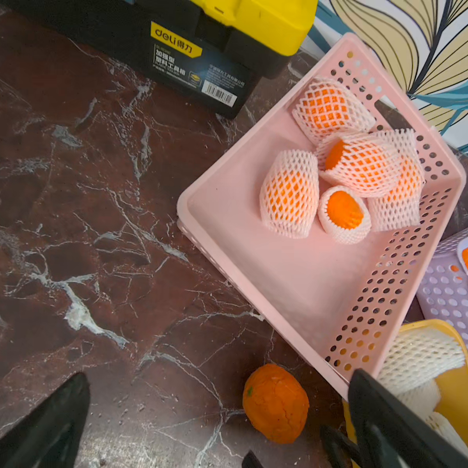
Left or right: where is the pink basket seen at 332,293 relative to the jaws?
right
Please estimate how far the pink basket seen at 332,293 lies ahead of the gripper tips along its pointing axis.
22.2cm
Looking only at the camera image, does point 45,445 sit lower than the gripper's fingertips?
yes
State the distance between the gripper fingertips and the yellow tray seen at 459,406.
42.2cm
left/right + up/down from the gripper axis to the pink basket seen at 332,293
15.7cm right, 14.2cm down
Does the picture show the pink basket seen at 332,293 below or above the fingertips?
above
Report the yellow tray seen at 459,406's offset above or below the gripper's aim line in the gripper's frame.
24.9cm down
